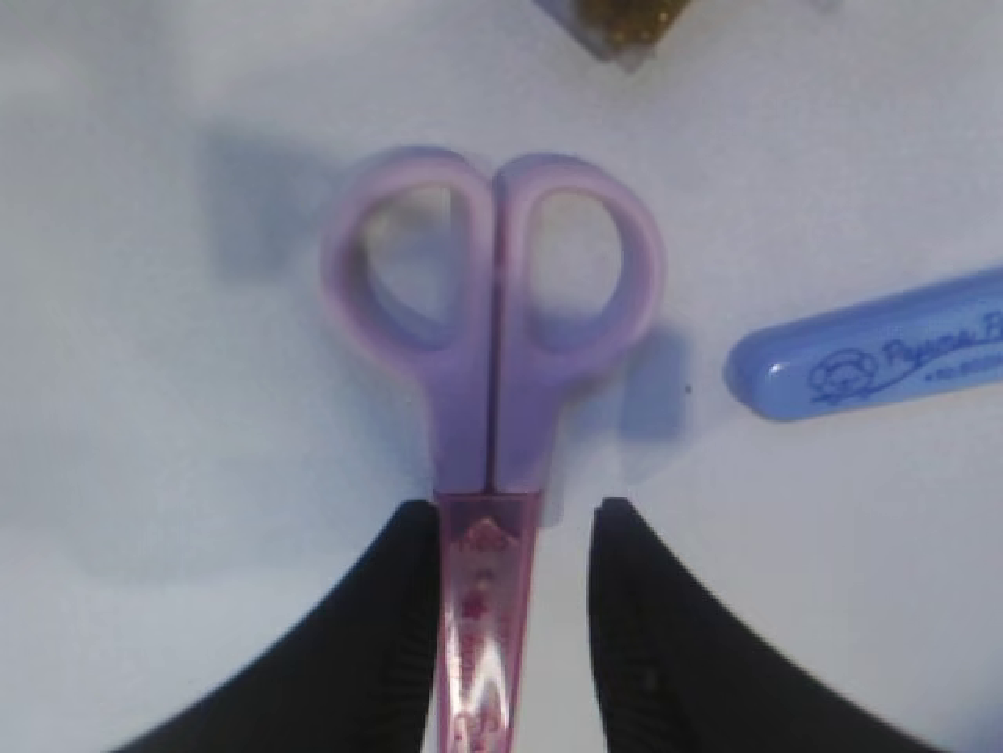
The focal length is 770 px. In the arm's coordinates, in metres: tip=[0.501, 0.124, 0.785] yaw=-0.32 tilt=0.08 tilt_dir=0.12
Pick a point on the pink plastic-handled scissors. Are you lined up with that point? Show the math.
Pink plastic-handled scissors: pixel (496, 388)
Spot straight below the gripper: (512, 534)
Offset right in the picture ≈ -0.003 m
Offset up in the picture ≈ 0.025 m
Picture right, in the arm's axes = (cos(yaw), sin(yaw)) = (cos(-0.32), sin(-0.32)) = (0.949, -0.315)
Picture up, in the arm's axes = (-sin(yaw), cos(yaw)) = (0.315, 0.949)
Move = offset right * picture right + offset up * picture up = -0.003 * (0.949, -0.315) + 0.025 * (0.315, 0.949) = (0.005, 0.025) m
Target = tip + move = (0.501, 0.124) + (0.005, 0.025) = (0.506, 0.149) m
Length of the move = sqrt(0.005^2 + 0.025^2) = 0.025 m
Lined up (within 0.02 m)? 0.025 >= 0.02, so no
